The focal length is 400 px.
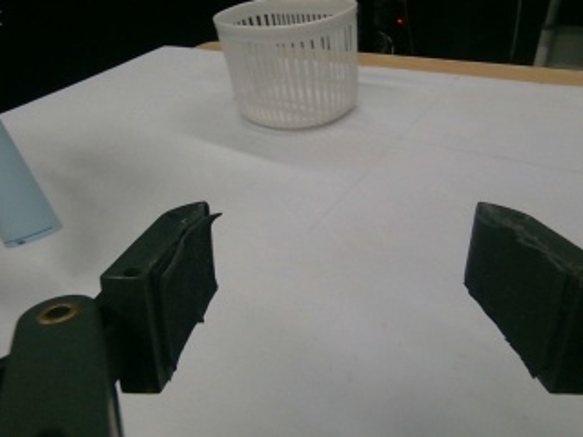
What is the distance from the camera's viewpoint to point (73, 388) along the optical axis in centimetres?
5.2

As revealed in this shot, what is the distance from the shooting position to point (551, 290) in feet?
0.228

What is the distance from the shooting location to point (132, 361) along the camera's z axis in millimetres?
74

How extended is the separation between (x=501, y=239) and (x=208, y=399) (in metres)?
0.149

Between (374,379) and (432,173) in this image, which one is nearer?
(374,379)

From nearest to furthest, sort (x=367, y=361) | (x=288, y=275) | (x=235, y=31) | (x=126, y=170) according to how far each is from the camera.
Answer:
(x=367, y=361)
(x=288, y=275)
(x=235, y=31)
(x=126, y=170)

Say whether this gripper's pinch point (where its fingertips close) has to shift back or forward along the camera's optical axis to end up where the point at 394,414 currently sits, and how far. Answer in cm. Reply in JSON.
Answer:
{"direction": "forward", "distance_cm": 5.0}

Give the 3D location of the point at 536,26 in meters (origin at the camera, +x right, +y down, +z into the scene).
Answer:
(0.864, -0.678, 1.347)

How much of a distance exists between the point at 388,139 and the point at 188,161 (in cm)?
17.6

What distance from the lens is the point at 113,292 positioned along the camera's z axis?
0.070m

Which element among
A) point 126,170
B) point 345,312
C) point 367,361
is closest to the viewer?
point 367,361

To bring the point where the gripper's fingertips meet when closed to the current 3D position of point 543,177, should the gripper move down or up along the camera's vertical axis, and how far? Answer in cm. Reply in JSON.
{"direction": "up", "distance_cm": 3.4}

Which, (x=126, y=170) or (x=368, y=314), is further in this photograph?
(x=126, y=170)

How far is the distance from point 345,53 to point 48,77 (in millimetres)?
701

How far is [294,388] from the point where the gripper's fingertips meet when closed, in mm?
97

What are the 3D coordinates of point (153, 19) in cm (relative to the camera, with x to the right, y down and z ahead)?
(-32.1, -46.7, 93.6)

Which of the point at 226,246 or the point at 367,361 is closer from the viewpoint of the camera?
the point at 367,361

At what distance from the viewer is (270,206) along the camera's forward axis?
0.285 metres

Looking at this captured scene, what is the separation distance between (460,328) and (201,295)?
14.2cm

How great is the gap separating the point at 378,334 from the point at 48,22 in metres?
0.892

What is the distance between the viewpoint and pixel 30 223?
221mm

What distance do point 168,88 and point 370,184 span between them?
1.137 feet

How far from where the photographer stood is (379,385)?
172mm

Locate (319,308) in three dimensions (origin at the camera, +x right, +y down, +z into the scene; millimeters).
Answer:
(15, 48, 209)

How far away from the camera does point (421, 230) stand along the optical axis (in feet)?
0.793

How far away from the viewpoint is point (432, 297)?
0.202 m

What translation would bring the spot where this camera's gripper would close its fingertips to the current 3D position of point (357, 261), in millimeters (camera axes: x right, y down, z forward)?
(25, 18, 118)
